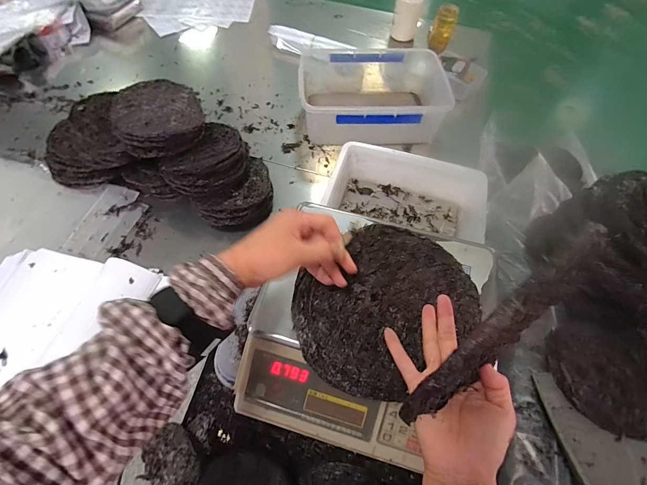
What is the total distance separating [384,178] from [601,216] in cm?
48.2

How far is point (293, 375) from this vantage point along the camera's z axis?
45.8 cm

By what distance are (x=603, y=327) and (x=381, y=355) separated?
1.368 feet

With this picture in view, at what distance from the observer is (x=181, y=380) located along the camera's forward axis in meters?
0.284

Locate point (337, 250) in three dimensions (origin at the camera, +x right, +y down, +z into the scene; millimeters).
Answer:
(15, 9, 355)

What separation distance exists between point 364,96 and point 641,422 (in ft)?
3.522

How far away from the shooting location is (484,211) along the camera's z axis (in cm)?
76.3

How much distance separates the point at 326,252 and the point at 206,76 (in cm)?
107.7

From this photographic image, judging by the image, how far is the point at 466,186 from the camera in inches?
33.52

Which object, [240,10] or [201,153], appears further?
[240,10]

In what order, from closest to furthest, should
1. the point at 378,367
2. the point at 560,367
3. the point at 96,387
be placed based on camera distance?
the point at 96,387 < the point at 378,367 < the point at 560,367

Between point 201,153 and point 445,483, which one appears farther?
point 201,153

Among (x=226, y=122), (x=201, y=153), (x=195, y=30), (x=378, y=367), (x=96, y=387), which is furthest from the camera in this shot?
(x=195, y=30)

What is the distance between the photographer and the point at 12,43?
42.34 inches

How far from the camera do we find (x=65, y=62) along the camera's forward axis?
121.0 cm

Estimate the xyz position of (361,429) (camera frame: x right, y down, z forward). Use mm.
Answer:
(51, 251, 447)

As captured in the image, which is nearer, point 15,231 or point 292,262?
point 292,262

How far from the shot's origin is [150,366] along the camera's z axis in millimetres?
274

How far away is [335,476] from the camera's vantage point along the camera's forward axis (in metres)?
0.545

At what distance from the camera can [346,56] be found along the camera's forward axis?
3.448 ft

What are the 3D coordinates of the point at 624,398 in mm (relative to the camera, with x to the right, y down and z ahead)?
(437, 227, 483)

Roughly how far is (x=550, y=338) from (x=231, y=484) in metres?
0.558

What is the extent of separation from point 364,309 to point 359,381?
3.10 inches
